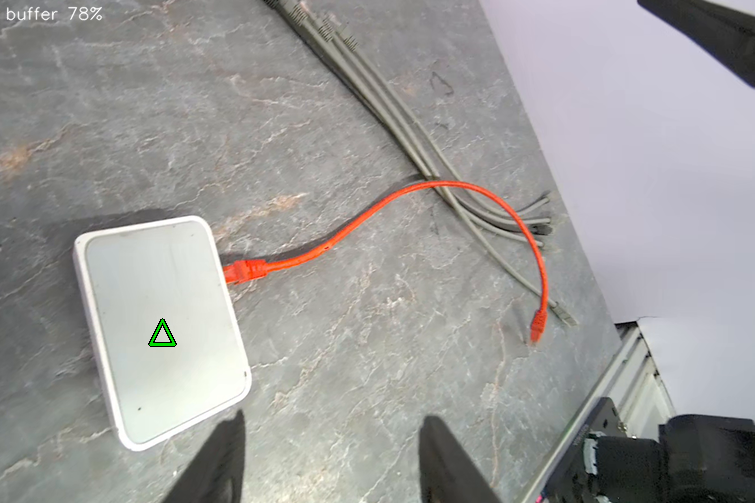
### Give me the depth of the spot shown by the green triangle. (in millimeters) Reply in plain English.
The depth is 202 millimetres.

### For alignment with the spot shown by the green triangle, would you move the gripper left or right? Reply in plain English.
Left!

